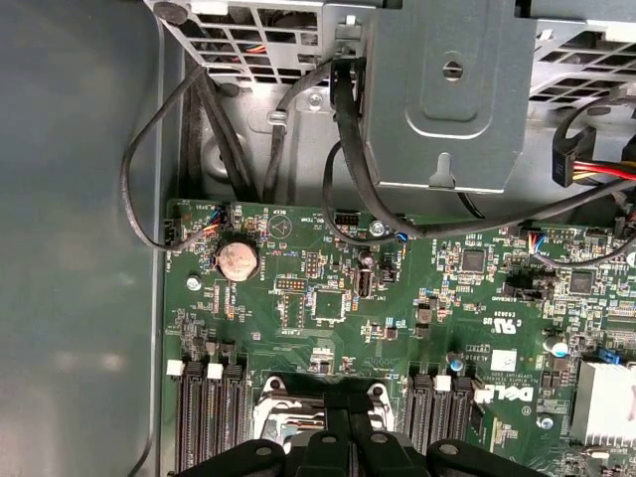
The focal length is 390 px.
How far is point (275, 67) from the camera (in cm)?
17.9
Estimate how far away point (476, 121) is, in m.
0.119
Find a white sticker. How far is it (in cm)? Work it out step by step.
Pixel: (504, 360)
Endpoints: (492, 359), (515, 361)
Size in pixels = √((515 − 492)² + (361 − 359)²) = 23 px
Physical size ≈ 1.3 cm
Depth = focal length × physical size ÷ size in pixels = 390 × 1.3 ÷ 23 = 22.0 cm
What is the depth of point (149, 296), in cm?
20.0
